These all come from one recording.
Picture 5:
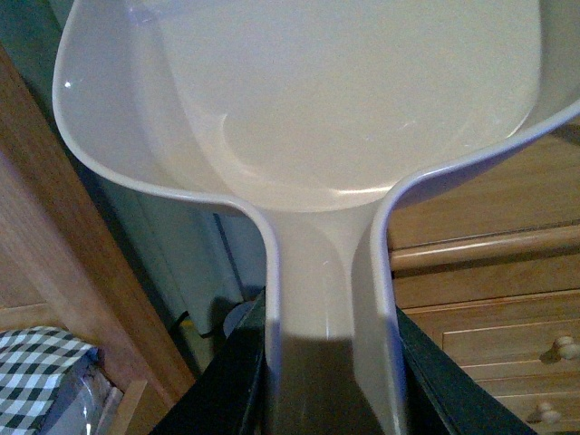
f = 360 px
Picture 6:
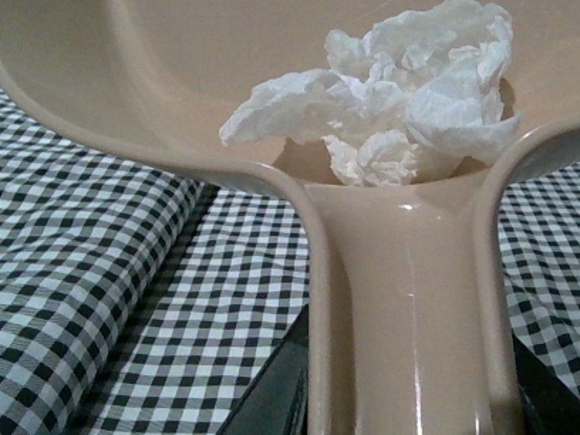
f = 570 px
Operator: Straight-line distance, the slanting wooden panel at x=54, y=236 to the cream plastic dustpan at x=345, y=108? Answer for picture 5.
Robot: roughly 0.314 meters
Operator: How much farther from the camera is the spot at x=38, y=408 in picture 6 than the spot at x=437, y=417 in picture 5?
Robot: 0.281 meters
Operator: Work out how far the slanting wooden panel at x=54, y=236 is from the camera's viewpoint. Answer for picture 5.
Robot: roughly 0.347 meters
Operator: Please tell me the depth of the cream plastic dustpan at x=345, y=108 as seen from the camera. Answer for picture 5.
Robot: roughly 0.175 meters
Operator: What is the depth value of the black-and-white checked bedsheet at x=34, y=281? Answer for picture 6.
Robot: roughly 0.417 meters
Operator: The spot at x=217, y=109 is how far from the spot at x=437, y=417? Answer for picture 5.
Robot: roughly 0.173 meters
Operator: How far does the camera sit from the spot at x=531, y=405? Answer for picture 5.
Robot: roughly 0.531 meters
